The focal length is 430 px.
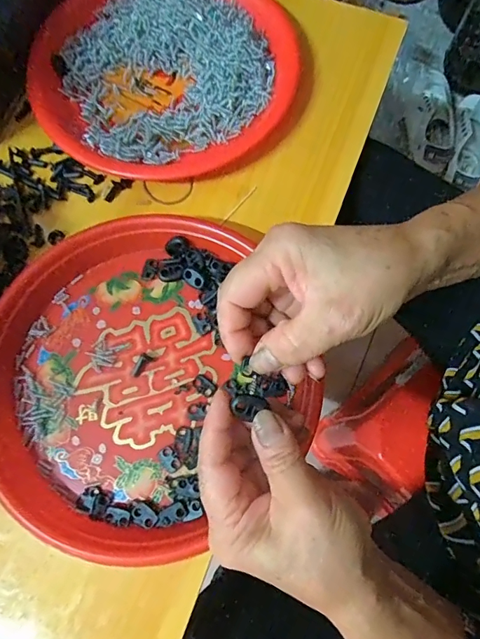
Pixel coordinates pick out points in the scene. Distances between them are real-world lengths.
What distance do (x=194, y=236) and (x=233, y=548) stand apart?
8.68 inches

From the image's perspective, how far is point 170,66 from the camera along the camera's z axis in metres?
0.401

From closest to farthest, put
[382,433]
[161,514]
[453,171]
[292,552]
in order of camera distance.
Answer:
[292,552] < [161,514] < [382,433] < [453,171]

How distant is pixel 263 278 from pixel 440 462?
242 mm

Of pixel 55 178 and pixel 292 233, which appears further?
pixel 55 178

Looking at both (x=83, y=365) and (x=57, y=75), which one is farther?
(x=57, y=75)

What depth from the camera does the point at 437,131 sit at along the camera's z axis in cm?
85.0

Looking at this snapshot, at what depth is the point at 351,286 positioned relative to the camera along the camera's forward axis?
0.199 metres

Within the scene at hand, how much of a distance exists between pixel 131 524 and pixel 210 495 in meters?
0.109

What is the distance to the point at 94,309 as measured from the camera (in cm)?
34.4

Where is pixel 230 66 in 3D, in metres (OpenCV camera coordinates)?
(-0.007, -0.218, 0.378)

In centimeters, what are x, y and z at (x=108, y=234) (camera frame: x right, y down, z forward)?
(-10.1, -6.5, 34.2)

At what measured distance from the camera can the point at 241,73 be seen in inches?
14.90

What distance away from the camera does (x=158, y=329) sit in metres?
0.336

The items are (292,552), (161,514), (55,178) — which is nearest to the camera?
(292,552)

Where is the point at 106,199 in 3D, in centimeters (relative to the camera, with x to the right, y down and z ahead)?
(-11.1, -10.0, 37.4)

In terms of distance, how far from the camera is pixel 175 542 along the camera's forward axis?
27.7 cm

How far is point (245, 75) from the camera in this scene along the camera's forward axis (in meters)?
0.379

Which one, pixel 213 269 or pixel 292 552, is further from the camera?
pixel 213 269

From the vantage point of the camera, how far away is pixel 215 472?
21.7 cm

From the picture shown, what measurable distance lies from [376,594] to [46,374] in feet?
0.865

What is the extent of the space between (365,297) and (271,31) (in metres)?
0.319

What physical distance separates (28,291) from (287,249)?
0.731ft
